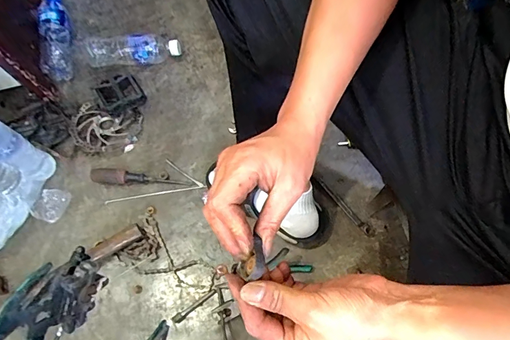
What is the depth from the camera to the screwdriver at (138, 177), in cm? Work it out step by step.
Edge pixels: (90, 177), (185, 181)
True size across the view ~ 20.5 cm
Size in the image = sqrt((185 - 90)**2 + (181 - 177)**2) = 95 px
Focal length ~ 370 px
Depth = focal length * true size / size in the image = 370 * 20.5 / 95 = 79.8 cm
